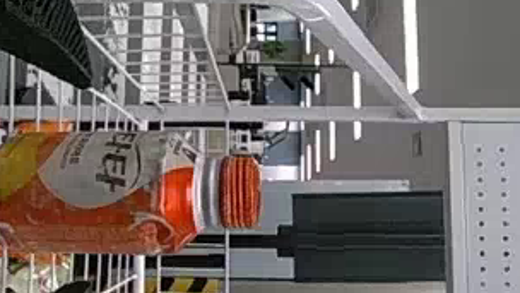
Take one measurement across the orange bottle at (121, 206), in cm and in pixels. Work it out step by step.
Real size: about 5.8 cm
Endpoints: (121, 132), (121, 252)
Apparent size = 252 - 132 = 120 px
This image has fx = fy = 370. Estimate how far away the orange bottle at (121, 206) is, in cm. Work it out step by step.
Depth = focal length * real size / apparent size = 370 * 5.8 / 120 = 17.9 cm
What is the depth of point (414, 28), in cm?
385.4
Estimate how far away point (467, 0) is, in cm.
301.2
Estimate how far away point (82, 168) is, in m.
0.17
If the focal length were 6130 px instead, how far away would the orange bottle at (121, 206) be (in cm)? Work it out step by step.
Depth = focal length * real size / apparent size = 6130 * 5.8 / 120 = 296.3 cm
